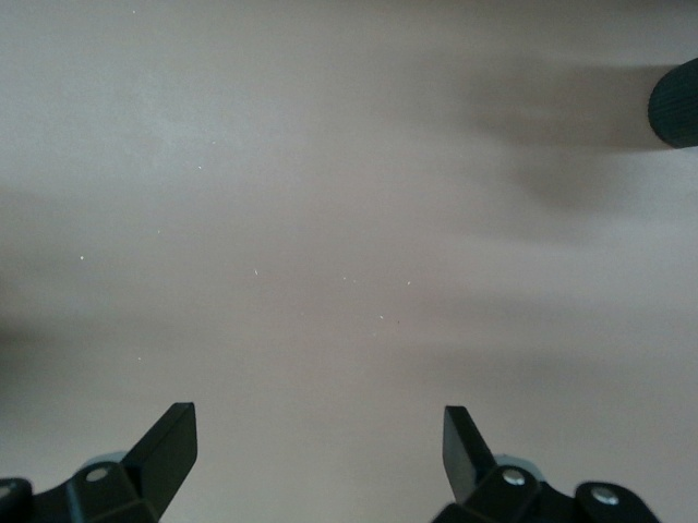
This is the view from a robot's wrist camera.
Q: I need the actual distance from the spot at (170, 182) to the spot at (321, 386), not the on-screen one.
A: Approximately 32 cm.
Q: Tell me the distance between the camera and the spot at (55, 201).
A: Approximately 52 cm.
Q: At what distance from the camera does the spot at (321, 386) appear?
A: Approximately 56 cm.
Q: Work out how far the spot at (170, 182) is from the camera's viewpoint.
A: Approximately 52 cm.
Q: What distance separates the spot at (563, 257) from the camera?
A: Approximately 53 cm.
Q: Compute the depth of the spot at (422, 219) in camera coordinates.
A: Approximately 52 cm.
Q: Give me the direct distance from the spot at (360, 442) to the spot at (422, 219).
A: Approximately 31 cm.
